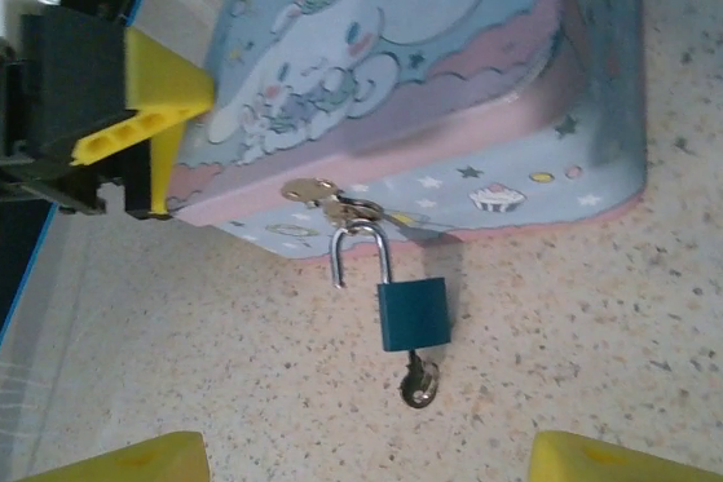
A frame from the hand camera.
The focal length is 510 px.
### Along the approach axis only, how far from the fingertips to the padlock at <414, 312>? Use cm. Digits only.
8.3

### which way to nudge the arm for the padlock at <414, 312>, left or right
right

